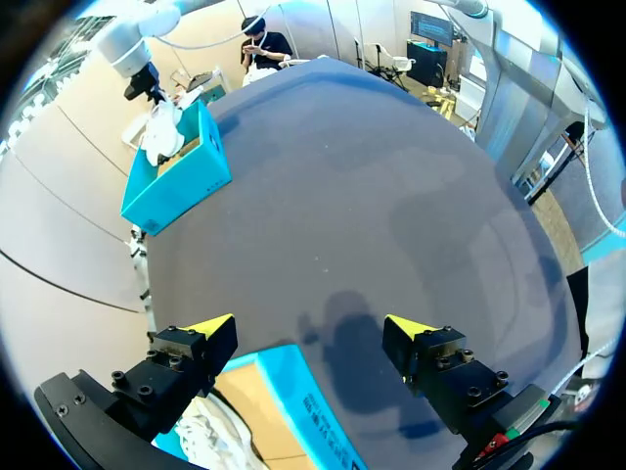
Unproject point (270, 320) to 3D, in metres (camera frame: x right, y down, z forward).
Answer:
(-0.071, 0.140, 0.336)

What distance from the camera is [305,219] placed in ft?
1.315

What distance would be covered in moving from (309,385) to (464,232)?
1.261 ft

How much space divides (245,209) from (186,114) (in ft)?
1.629

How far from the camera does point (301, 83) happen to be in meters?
0.662

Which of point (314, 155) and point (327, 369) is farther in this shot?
point (314, 155)

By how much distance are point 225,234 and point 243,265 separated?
0.092m

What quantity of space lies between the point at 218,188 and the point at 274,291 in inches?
12.31

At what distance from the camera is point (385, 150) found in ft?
1.427

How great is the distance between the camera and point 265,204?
17.19 inches

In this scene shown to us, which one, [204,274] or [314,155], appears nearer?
[204,274]

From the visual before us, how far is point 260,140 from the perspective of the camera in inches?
21.14

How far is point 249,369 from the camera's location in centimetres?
30.1

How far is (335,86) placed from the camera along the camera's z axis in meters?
0.605

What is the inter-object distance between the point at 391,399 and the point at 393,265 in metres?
0.231

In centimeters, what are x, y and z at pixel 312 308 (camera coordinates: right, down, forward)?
(0.2, 11.5, 33.2)

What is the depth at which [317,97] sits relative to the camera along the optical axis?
0.587 m

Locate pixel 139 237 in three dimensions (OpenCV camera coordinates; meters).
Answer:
(-1.783, -0.025, 1.603)

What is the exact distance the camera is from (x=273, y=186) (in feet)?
1.484

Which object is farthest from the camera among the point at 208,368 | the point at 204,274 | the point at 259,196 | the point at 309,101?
the point at 309,101

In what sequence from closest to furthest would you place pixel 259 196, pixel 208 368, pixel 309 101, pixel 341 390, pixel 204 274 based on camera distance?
pixel 208 368, pixel 341 390, pixel 204 274, pixel 259 196, pixel 309 101

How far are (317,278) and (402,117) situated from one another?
49.8 centimetres

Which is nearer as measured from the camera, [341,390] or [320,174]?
[341,390]
